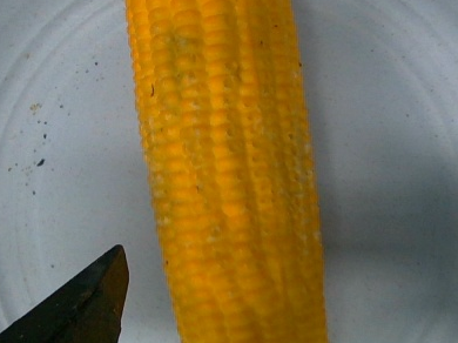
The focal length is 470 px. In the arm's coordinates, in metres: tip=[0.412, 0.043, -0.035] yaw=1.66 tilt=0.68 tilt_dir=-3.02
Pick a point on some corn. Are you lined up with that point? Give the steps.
Corn: pixel (226, 170)
Where the gripper would land if lowered straight down: (302, 251)
Gap right in the image ~ -0.020 m
Gap up in the image ~ 0.021 m
Image right, in the arm's axes = (cos(yaw), sin(yaw)) = (cos(1.66), sin(1.66)) = (-0.089, 0.996)
Image up, in the arm's axes = (-sin(yaw), cos(yaw)) = (-0.996, -0.089)
Move = gap right * image right + gap up * image up = -0.020 * (-0.089, 0.996) + 0.021 * (-0.996, -0.089) = (-0.019, -0.022) m
New position = tip + move = (0.412, 0.043) + (-0.019, -0.022) = (0.393, 0.021) m
Length of the move = sqrt((-0.019)**2 + (-0.022)**2) = 0.029 m
Lined up (within 0.02 m)? 0.029 >= 0.02, so no
